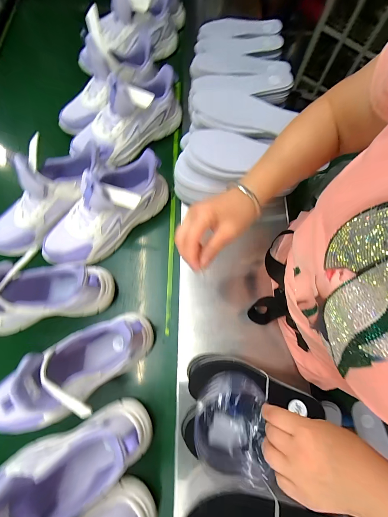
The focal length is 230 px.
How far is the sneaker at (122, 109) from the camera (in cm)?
53.4
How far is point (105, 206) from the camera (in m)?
0.41
